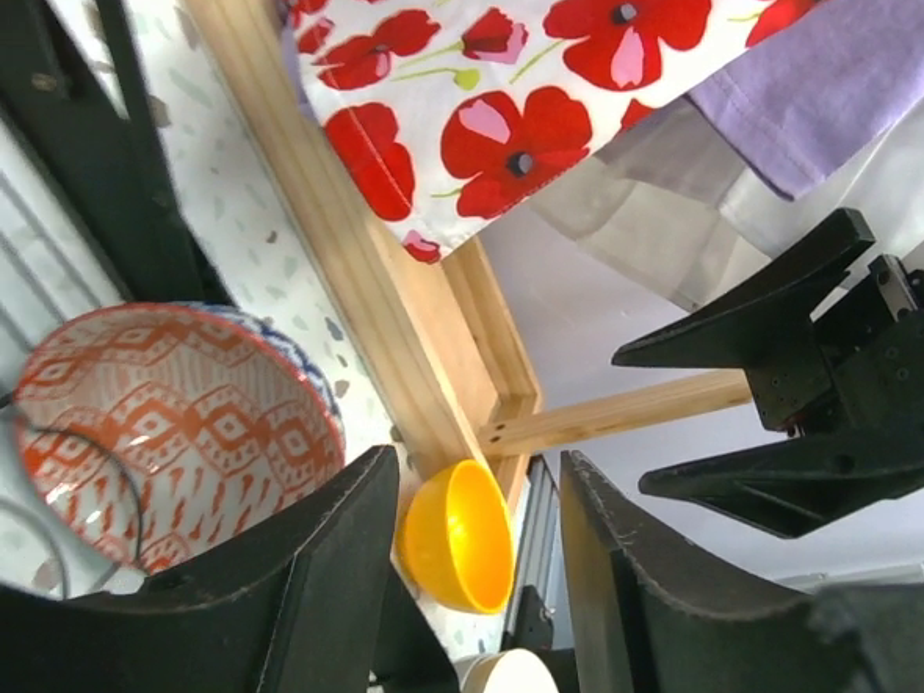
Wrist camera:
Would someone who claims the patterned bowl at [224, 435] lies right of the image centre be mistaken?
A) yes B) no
A
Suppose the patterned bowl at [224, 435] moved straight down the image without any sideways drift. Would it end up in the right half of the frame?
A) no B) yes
A
